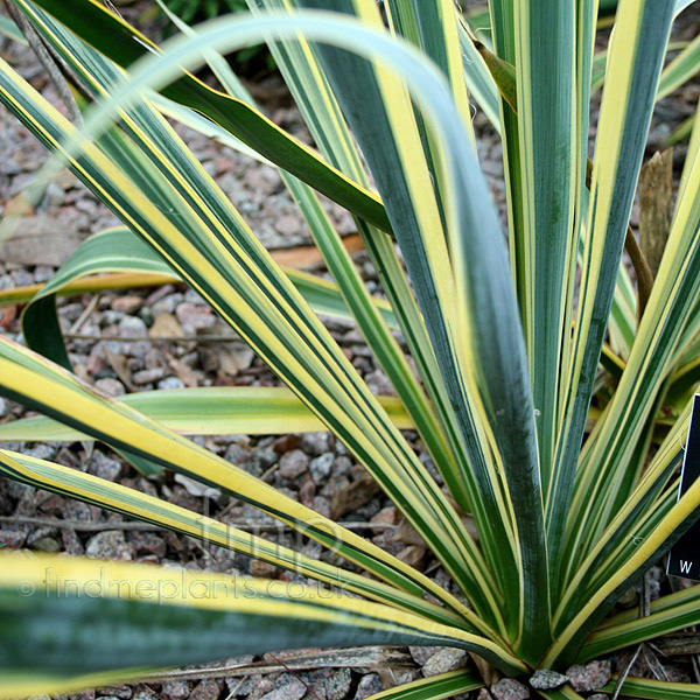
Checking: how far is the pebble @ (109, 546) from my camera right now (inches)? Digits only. 24.1
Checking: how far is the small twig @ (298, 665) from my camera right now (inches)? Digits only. 21.4
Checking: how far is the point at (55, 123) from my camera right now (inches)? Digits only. 18.6
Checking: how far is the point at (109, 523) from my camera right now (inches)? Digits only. 24.3
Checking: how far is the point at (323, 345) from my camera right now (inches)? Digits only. 20.0
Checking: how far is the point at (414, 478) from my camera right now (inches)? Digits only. 20.7
